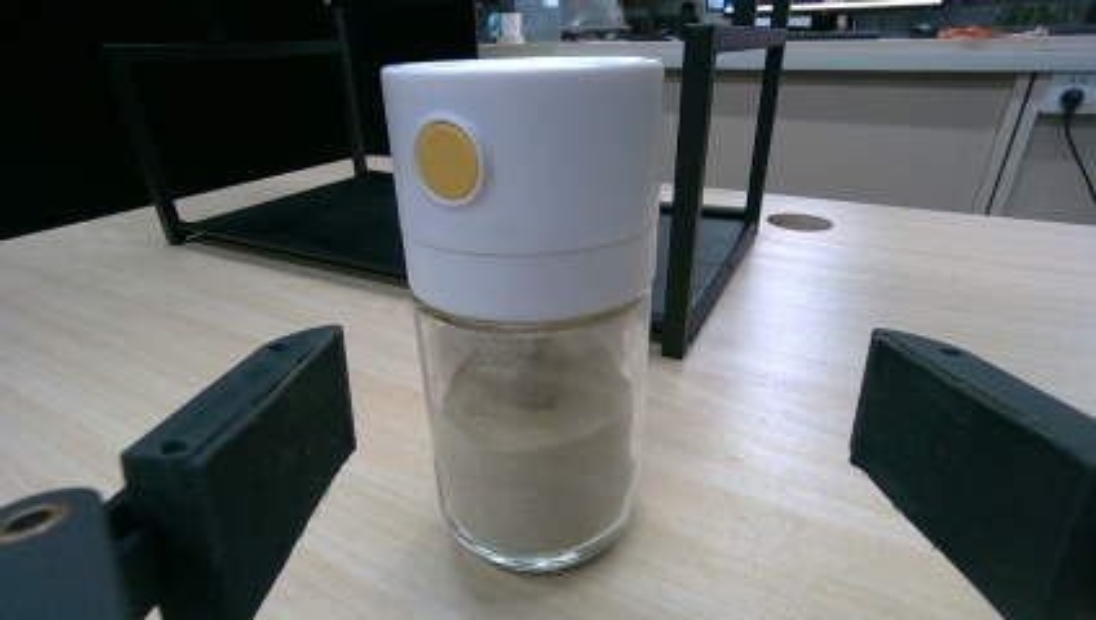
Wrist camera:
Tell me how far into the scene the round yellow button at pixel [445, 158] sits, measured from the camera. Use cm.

10.1 cm

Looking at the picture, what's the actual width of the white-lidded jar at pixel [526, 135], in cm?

5.1 cm

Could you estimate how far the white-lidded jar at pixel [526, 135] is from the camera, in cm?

9.6 cm

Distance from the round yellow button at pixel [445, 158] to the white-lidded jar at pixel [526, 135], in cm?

1.6 cm

